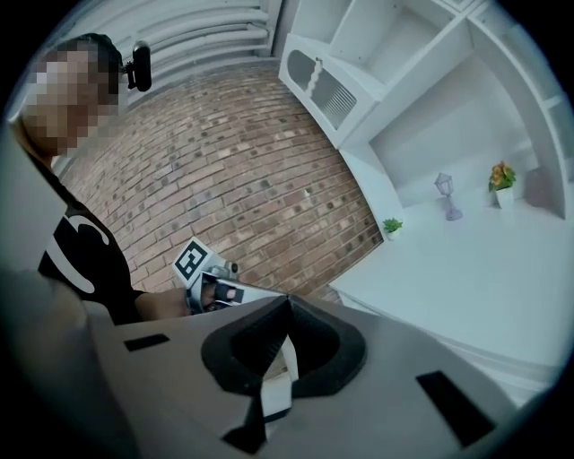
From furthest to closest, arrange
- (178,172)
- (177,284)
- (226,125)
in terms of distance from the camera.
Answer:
(226,125) → (178,172) → (177,284)

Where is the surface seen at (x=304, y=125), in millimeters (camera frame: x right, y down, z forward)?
(98, -619, 703)

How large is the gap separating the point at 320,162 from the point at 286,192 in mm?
273

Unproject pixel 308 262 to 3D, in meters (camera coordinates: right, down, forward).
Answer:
(0.095, 0.156, 0.606)

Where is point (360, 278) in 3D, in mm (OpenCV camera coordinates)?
(248, 173, 421)

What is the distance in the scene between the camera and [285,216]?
60.8 cm

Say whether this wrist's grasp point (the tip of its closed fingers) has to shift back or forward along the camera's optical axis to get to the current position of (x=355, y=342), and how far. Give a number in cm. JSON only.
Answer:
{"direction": "back", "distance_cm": 6.2}

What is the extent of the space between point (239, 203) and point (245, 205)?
0.100 feet

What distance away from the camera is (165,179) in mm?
498

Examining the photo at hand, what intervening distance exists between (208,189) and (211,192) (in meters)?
0.019

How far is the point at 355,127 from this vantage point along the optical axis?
1.415 ft

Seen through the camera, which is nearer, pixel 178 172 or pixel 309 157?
pixel 178 172

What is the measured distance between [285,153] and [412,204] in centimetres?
73.6

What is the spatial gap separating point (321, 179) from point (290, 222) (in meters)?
0.291

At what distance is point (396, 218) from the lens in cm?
59.5

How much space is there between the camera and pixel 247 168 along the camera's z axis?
59.6 centimetres

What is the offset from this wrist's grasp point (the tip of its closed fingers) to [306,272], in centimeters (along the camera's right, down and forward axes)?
(8.9, 15.1, 49.1)

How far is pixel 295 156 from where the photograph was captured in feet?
2.163

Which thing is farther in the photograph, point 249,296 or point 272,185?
point 272,185

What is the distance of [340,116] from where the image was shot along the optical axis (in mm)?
462

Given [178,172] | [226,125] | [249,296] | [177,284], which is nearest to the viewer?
[249,296]

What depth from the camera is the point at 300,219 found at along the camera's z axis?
2.045ft

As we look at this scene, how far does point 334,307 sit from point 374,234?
79.3 cm

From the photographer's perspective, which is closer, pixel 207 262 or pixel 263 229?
pixel 207 262

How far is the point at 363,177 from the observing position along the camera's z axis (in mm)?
577

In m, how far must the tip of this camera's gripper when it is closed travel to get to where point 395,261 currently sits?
0.473

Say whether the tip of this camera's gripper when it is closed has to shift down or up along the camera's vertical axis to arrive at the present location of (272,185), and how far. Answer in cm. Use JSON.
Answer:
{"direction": "up", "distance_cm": 25.4}
